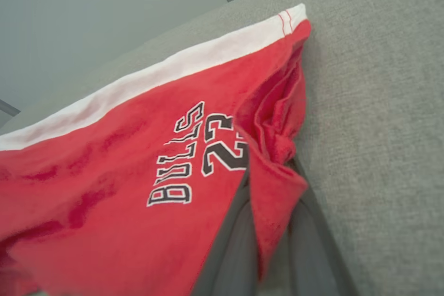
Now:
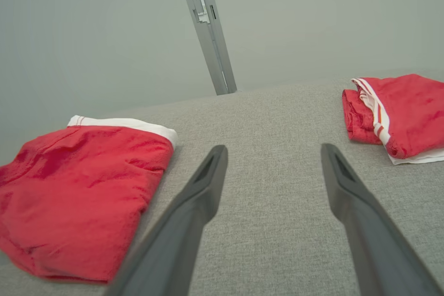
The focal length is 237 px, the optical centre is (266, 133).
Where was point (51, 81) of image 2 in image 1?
[43, 41]
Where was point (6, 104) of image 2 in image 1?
[18, 79]
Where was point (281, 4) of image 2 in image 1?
out of view
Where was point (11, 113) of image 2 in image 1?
[27, 88]
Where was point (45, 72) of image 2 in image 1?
[31, 33]
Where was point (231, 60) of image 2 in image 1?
out of view
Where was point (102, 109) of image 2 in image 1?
[108, 60]
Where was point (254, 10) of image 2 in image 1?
out of view
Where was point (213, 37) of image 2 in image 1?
out of view
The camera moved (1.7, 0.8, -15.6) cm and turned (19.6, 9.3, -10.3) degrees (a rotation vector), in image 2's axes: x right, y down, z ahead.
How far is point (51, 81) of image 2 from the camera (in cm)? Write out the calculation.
Same point in image 1: (43, 41)
Lens distortion: too large to triangulate
Estimated depth ≈ 77.1 cm
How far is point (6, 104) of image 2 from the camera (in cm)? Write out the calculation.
Same point in image 1: (18, 79)
Lens distortion: too large to triangulate
Estimated depth ≈ 82.8 cm
